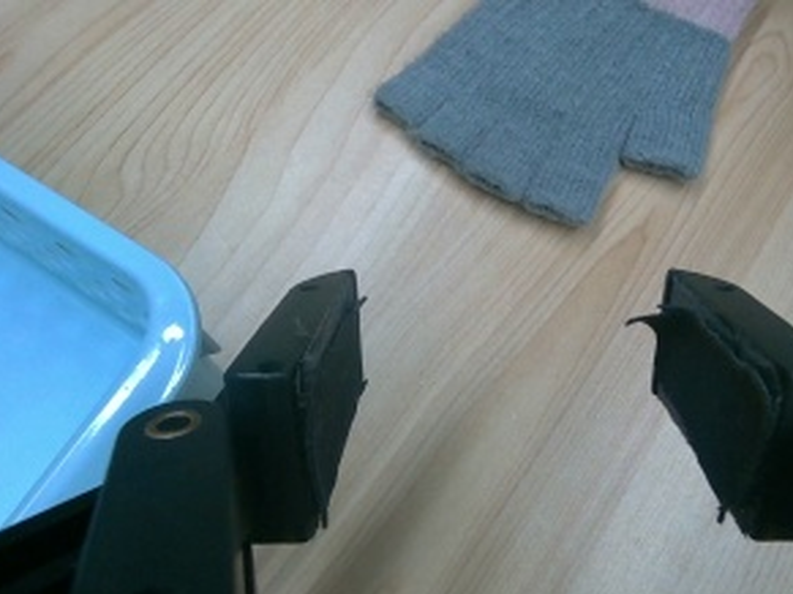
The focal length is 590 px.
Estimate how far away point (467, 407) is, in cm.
18.4
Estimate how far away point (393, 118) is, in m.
0.219
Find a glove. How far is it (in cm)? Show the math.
Pixel: (565, 88)
Edge pixels: (382, 113), (712, 113)
Apparent span = 712 − 382 = 330 px
Real span ≈ 12.5 cm
Depth = focal length × real span / apparent span = 590 × 12.5 / 330 = 22.3 cm
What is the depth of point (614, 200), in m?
0.214
